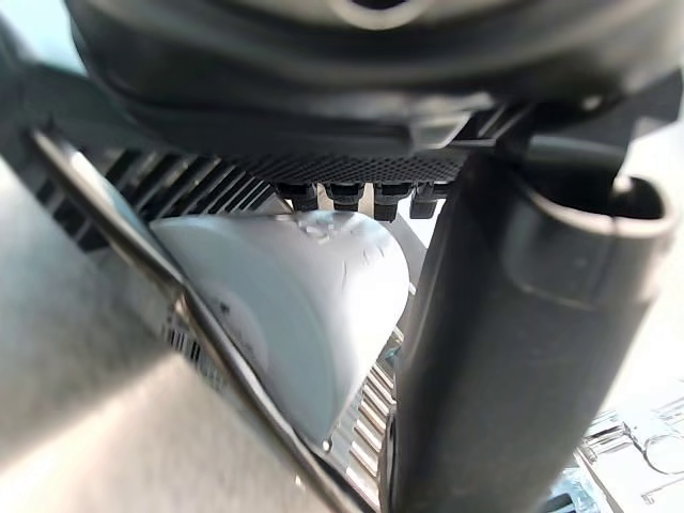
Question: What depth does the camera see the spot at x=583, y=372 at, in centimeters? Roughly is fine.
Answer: 5 cm

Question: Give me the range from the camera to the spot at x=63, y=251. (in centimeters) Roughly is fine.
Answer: 10 cm

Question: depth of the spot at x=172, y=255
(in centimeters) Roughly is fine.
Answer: 7 cm

